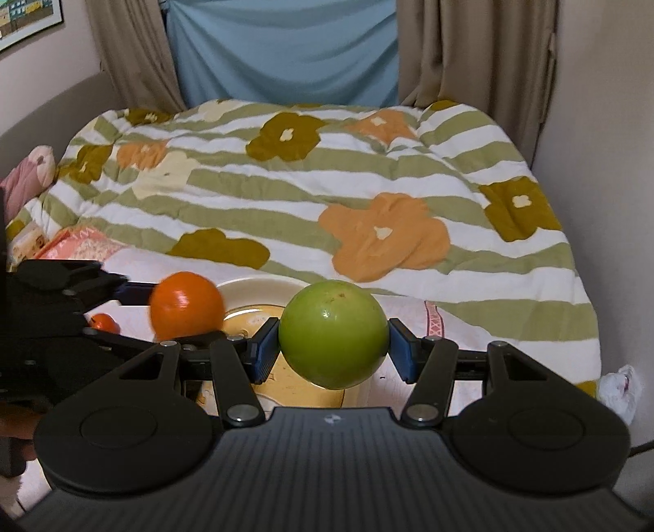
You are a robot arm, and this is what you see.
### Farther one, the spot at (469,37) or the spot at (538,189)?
the spot at (469,37)

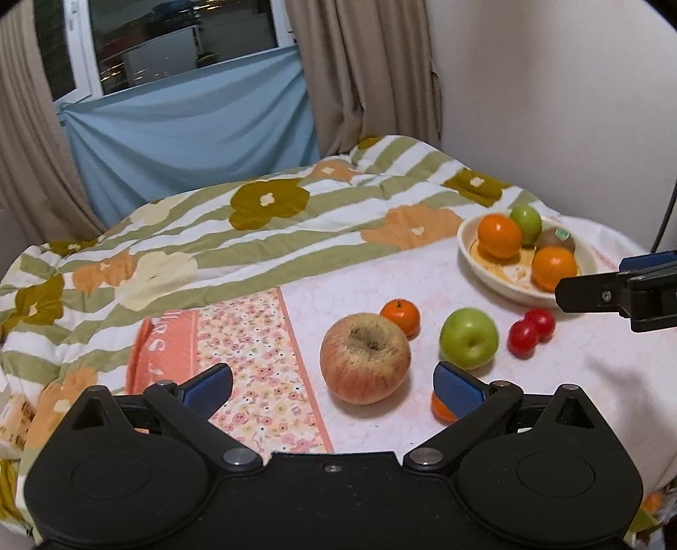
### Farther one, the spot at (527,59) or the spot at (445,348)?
the spot at (527,59)

